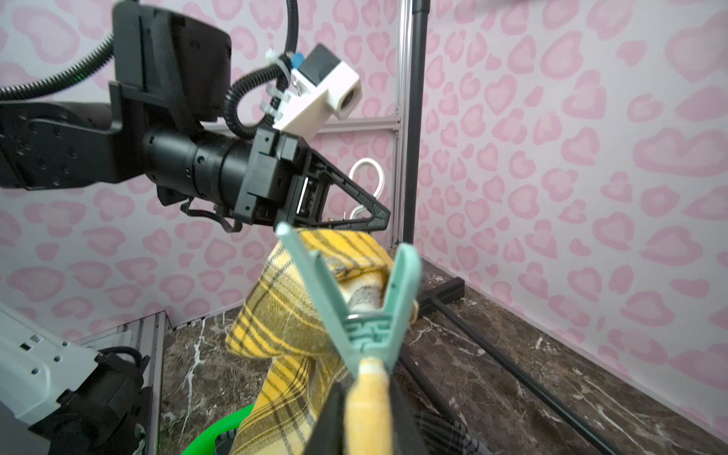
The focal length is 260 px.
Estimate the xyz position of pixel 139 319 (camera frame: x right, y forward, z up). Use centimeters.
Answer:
(-52.9, 60.6, -20.2)

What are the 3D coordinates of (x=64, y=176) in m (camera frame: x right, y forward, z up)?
(-0.221, 0.189, 0.036)

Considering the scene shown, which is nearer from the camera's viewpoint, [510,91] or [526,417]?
[526,417]

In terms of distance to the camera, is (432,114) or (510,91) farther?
(432,114)

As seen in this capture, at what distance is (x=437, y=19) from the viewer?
26.02 inches

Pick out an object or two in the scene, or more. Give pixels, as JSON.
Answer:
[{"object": "white hanger", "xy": [382, 179]}]

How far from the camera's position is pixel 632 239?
17.44 inches

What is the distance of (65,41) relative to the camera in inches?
16.62

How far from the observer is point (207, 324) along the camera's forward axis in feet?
1.948

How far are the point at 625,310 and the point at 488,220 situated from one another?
296 mm

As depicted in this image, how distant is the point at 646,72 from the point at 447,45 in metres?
0.404

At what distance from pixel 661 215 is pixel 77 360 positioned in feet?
2.797

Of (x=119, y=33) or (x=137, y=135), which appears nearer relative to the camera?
(x=119, y=33)

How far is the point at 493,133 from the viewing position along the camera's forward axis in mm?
604

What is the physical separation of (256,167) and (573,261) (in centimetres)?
62.4

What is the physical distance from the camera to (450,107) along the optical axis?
0.684 metres

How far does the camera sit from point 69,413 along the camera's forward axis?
0.282m

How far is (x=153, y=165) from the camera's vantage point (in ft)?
0.676
